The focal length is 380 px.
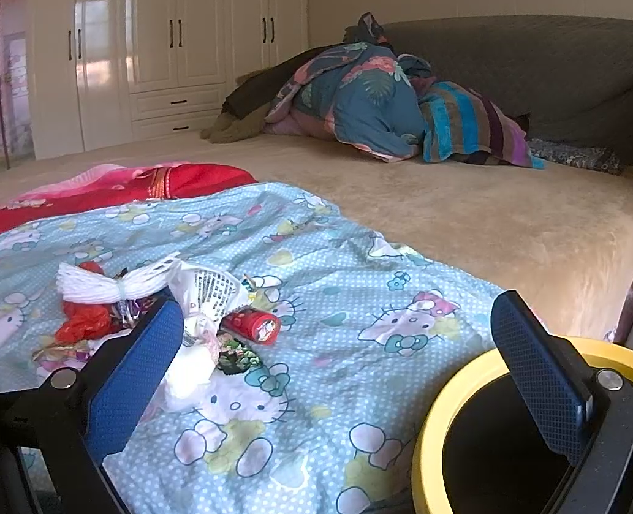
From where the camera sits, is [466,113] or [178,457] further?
[466,113]

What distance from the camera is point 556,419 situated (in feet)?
0.225

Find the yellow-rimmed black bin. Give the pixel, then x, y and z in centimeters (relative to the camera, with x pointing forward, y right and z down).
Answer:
(510, 446), at (24.7, 15.1, 15.9)

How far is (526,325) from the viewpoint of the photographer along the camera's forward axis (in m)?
0.090

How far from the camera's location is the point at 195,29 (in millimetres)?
2417

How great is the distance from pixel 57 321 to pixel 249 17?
9.916 ft

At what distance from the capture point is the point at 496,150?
1.047 metres

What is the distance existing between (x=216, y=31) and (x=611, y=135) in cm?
275.9

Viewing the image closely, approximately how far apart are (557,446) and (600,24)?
1768 mm

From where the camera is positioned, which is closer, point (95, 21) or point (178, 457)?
point (178, 457)

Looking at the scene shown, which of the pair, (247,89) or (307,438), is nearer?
(307,438)

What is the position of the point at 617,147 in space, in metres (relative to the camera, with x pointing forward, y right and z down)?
(1.056, 1.148, -0.368)

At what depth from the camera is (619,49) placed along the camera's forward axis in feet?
3.076

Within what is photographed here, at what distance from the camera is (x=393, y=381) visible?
1.047 ft

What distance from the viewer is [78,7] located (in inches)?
72.96

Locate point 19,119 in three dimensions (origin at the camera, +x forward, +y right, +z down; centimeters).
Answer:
(252.3, -278.3, -112.0)

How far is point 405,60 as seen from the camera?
140.4cm

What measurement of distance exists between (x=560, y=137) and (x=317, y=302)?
1385 mm
